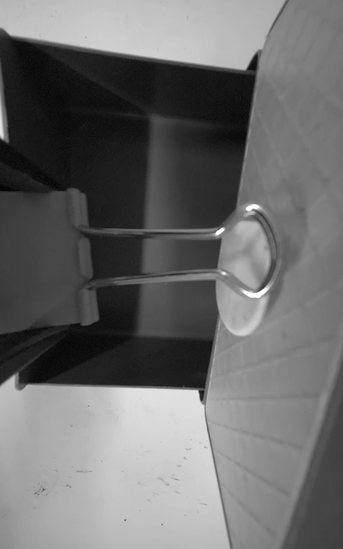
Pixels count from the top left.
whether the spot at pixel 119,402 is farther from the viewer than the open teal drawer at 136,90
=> yep
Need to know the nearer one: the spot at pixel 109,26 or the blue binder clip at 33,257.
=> the blue binder clip at 33,257
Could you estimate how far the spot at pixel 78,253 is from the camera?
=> about 7.8cm
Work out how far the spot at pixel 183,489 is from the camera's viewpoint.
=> about 36.6cm
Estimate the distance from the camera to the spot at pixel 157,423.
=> about 32.9cm
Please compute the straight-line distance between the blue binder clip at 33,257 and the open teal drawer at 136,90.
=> about 11.6cm
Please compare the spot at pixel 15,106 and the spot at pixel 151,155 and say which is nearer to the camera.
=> the spot at pixel 15,106
